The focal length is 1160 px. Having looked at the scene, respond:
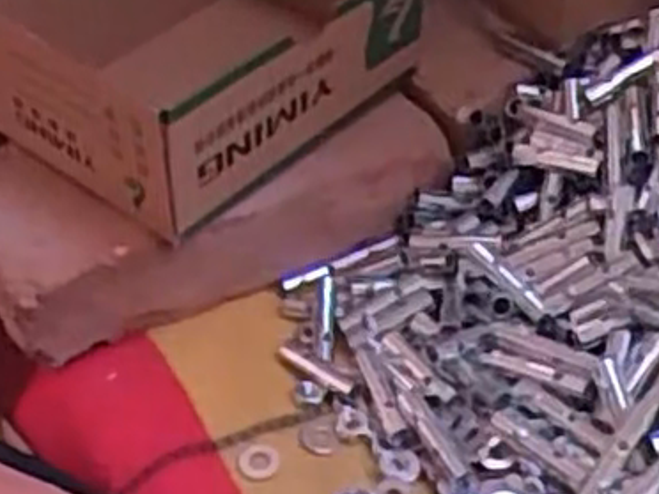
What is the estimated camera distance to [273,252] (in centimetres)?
55.9

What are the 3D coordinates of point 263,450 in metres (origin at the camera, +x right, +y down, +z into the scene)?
(-0.028, 0.084, 0.483)

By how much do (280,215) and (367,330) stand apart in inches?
2.74

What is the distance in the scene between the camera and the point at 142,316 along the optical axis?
0.533 metres

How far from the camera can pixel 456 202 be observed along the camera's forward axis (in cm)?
57.9

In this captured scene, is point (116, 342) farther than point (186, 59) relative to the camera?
No

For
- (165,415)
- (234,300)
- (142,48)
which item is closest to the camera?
(165,415)

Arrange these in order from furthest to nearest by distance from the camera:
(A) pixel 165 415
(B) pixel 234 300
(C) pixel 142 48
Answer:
(C) pixel 142 48 > (B) pixel 234 300 > (A) pixel 165 415

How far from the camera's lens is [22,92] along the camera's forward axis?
1.733 ft

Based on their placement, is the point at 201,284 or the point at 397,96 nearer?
the point at 201,284

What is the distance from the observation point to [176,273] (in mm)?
528

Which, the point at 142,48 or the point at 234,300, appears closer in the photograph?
the point at 234,300

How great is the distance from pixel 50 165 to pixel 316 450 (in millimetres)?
185

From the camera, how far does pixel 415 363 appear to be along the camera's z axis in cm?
51.2

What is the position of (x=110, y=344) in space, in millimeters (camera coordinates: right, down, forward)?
(-101, 45, 533)

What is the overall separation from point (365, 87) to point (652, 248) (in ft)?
0.528

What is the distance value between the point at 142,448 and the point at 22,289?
0.284ft

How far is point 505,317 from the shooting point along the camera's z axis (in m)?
0.520

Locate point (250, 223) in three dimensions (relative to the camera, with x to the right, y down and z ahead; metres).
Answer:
(-0.037, -0.011, 0.541)

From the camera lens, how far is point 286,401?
20.07 inches

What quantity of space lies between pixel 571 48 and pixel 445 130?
7.7 centimetres

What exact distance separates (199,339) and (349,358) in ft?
0.238

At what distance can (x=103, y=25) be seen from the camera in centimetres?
60.0
